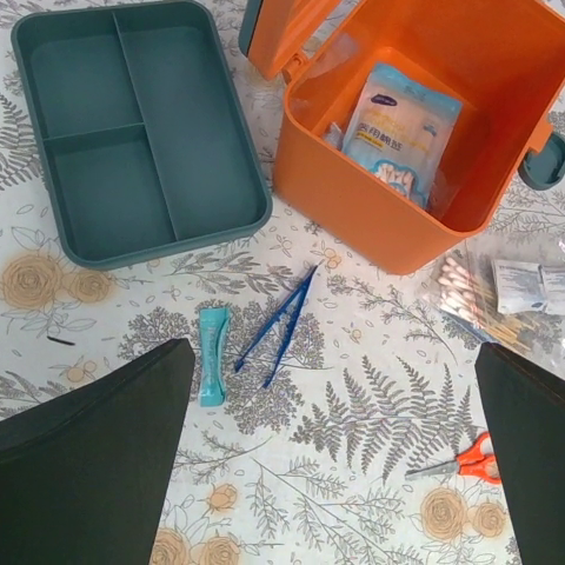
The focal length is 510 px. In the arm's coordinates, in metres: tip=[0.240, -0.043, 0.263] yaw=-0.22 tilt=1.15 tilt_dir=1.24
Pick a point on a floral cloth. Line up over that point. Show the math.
Floral cloth: pixel (291, 493)
Where the gripper would land: (265, 396)
Gap right in the picture ≈ 0.022 m
Gap up in the picture ≈ -0.072 m
Picture right, in the arm's axes = (cos(yaw), sin(yaw)) = (cos(-0.22), sin(-0.22)) = (0.976, -0.218)
Picture up, in the arm's axes = (-sin(yaw), cos(yaw)) = (0.218, 0.976)
Move = gap right * picture right + gap up * picture up = 0.022 * (0.976, -0.218) + (-0.072) * (0.218, 0.976) = (0.006, -0.075) m
Target = tip + move = (0.240, -0.043) + (0.006, -0.075) = (0.246, -0.118) m
Length of the move = sqrt(0.006^2 + (-0.075)^2) = 0.075 m
Lined up to begin with (within 0.02 m)? 0.075 >= 0.02, so no
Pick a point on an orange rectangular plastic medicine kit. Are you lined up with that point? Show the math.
Orange rectangular plastic medicine kit: pixel (492, 52)
Where the gripper would land: (265, 396)
Gap right in the picture ≈ 0.181 m
Gap up in the picture ≈ 0.296 m
Picture right, in the arm's axes = (cos(yaw), sin(yaw)) = (cos(-0.22), sin(-0.22)) = (0.976, -0.218)
Picture up, in the arm's axes = (-sin(yaw), cos(yaw)) = (0.218, 0.976)
Move = gap right * picture right + gap up * picture up = 0.181 * (0.976, -0.218) + 0.296 * (0.218, 0.976) = (0.241, 0.249) m
Target = tip + move = (0.240, -0.043) + (0.241, 0.249) = (0.481, 0.206) m
Length of the move = sqrt(0.241^2 + 0.249^2) = 0.347 m
Lined up (within 0.02 m)? 0.347 >= 0.02, so no
